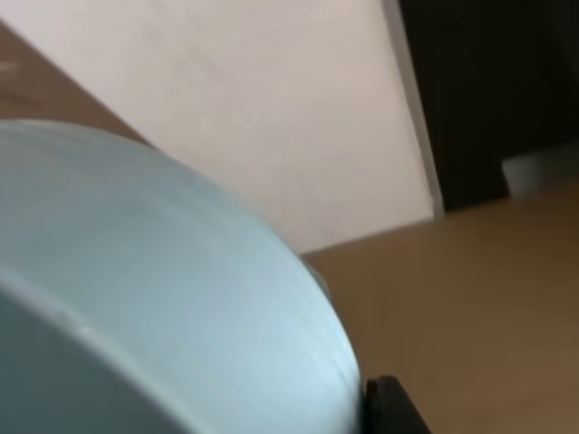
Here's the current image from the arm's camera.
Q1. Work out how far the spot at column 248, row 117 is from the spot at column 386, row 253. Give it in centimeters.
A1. They're about 59.0 cm apart.

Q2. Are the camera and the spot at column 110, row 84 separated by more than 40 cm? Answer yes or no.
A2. Yes.

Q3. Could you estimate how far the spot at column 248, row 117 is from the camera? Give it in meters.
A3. About 0.773 m.

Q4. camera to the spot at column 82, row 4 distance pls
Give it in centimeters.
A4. Around 55.8 cm.

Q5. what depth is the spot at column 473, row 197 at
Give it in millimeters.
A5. Roughly 1217 mm.

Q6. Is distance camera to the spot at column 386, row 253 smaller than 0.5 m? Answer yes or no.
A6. No.

